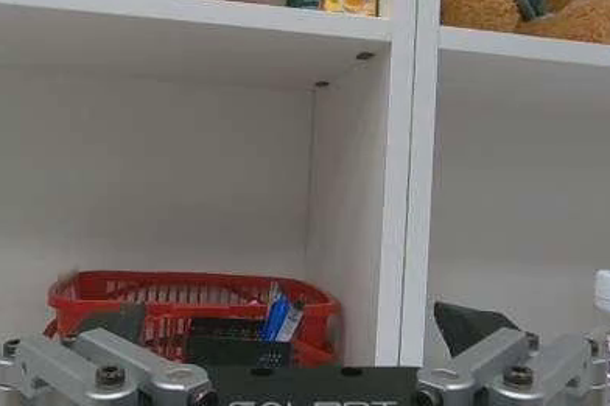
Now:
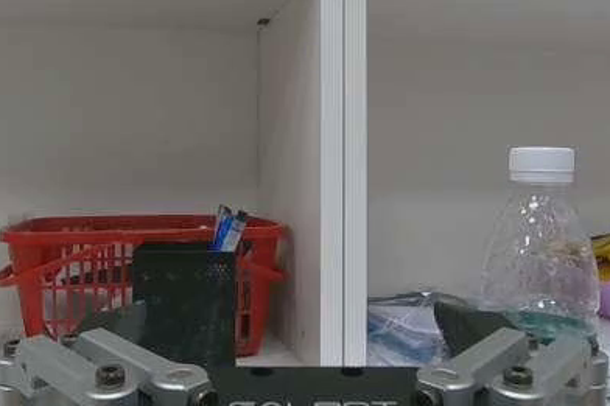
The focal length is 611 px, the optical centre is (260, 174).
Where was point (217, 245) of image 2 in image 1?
[270, 328]
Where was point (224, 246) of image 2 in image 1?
[279, 335]
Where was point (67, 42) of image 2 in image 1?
[124, 95]
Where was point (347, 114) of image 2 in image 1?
[410, 198]
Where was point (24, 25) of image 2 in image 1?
[82, 76]
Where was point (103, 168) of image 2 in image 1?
[151, 223]
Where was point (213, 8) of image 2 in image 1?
[273, 71]
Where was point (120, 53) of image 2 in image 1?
[175, 108]
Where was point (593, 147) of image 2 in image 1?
out of view
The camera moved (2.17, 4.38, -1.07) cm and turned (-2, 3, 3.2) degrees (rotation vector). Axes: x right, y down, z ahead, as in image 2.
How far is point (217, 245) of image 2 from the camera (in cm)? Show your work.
Match in image 1: (270, 328)
Lens distortion: small
Without the rotation = (270, 328) rotated by (2, -3, -3.2) degrees = (246, 306)
Disparity in y = 306 − 245 = 61 px
Pixels from centre = 306 − 174 = 132 px
Depth = (focal length × move down − pixels from centre × move ahead) ÷ disparity = (611 × 4.38 − 132 × (-1.07)) ÷ 61 = (2676.18 − (-141.24)) ÷ 61 = 2817.42 ÷ 61 = 46.2 cm
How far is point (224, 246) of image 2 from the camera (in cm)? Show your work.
Match in image 1: (279, 335)
Lens distortion: small
Without the rotation = (279, 335) rotated by (2, -3, -3.2) degrees = (255, 312)
Disparity in y = 312 − 246 = 66 px
Pixels from centre = 312 − 174 = 138 px
Depth = (focal length × move down − pixels from centre × move ahead) ÷ disparity = (611 × 4.38 − 138 × (-1.07)) ÷ 66 = (2676.18 − (-147.66)) ÷ 66 = 2823.84 ÷ 66 = 42.8 cm
